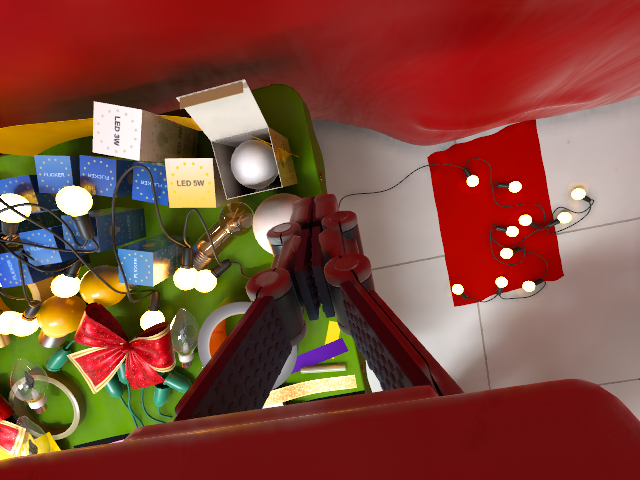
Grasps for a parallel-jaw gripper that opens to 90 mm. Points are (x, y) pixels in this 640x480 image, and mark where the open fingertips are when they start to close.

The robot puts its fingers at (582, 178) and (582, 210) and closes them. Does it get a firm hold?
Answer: Yes

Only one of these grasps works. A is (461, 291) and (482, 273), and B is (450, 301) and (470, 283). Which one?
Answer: B

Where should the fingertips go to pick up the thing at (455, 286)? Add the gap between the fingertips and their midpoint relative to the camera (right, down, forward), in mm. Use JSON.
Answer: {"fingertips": [[447, 301], [470, 281]], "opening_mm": 71, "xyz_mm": [331, 122, 779]}

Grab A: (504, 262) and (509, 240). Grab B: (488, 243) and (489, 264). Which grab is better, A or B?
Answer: A

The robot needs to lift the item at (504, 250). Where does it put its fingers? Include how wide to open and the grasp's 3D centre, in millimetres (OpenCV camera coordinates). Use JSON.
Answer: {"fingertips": [[507, 239], [509, 261]], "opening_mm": 52, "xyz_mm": [432, 24, 752]}

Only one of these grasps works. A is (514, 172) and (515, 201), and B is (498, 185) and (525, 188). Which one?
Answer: A

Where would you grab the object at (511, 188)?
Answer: [[506, 177], [508, 197]]

